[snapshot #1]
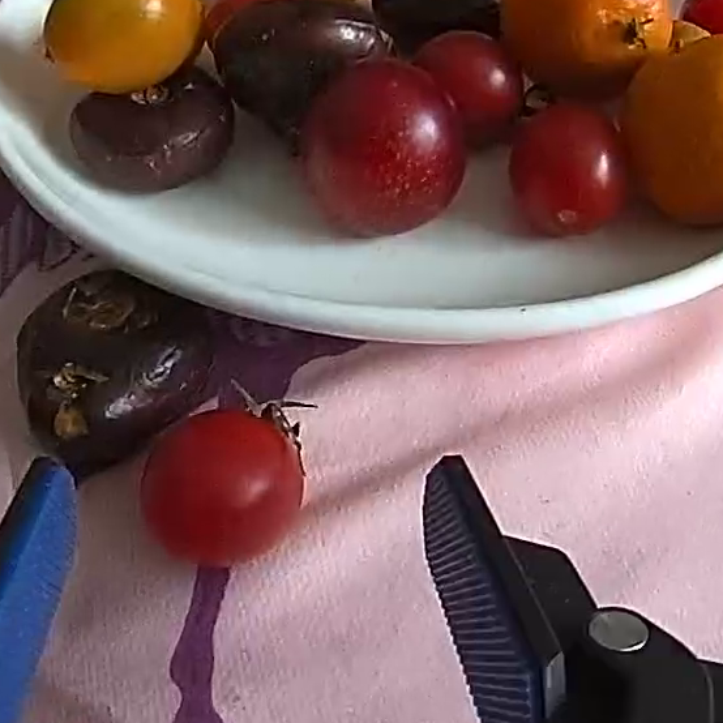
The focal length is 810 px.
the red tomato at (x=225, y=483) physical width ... 3.0 centimetres
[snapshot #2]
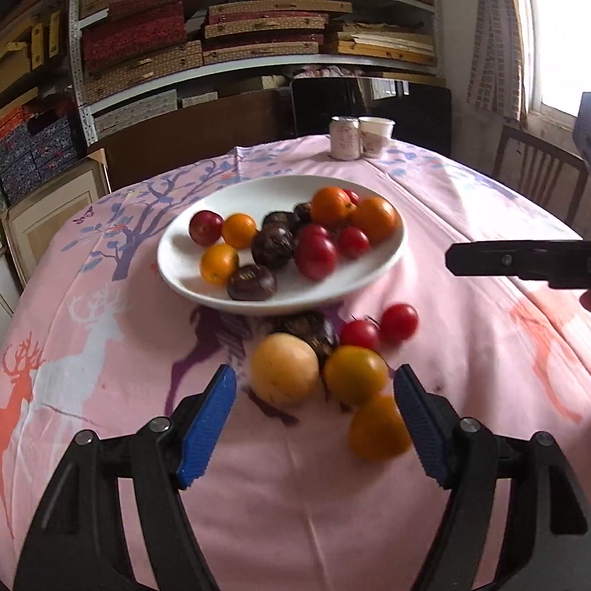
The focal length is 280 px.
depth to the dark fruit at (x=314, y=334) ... 18.8 centimetres
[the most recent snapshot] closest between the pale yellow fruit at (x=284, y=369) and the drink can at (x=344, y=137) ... The pale yellow fruit
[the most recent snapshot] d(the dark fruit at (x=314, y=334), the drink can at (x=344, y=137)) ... 46.7 centimetres
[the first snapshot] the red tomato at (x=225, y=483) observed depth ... 13.8 centimetres
